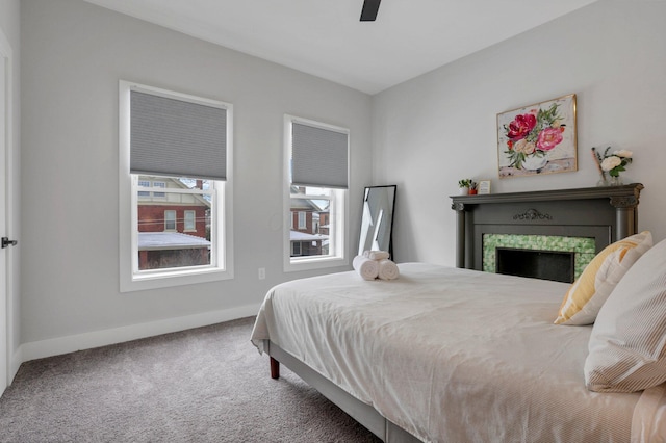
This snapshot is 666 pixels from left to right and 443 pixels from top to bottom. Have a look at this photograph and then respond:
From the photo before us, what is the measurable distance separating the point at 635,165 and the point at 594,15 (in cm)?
130

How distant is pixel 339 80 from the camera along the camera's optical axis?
421 cm

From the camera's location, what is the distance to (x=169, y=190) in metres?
3.15

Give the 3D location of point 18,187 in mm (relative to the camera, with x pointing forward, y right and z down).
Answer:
(2348, -2219, -238)

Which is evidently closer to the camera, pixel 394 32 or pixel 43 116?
pixel 43 116

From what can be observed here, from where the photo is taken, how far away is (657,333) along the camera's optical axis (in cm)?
78

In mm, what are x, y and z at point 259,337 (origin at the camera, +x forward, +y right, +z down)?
(2090, -460, 728)

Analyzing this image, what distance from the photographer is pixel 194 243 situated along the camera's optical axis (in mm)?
3336

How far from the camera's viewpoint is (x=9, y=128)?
83.3 inches

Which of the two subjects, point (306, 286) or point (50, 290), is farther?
point (50, 290)

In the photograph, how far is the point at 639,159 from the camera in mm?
2553

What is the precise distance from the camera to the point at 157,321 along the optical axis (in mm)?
2990

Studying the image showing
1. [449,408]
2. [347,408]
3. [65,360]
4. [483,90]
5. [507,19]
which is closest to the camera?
[449,408]

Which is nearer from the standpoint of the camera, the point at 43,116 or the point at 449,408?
the point at 449,408

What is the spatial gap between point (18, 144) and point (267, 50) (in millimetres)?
2276

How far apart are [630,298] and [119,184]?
327 cm

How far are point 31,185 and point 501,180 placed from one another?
13.2 feet

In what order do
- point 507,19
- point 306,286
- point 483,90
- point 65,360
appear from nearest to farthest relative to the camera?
1. point 306,286
2. point 65,360
3. point 507,19
4. point 483,90

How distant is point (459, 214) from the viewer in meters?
3.54

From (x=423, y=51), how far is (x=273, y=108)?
5.63 feet

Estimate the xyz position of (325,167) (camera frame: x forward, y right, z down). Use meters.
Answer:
(4.20, -0.10, -0.68)

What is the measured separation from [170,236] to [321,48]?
2431mm

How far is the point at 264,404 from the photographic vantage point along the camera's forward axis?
1870mm
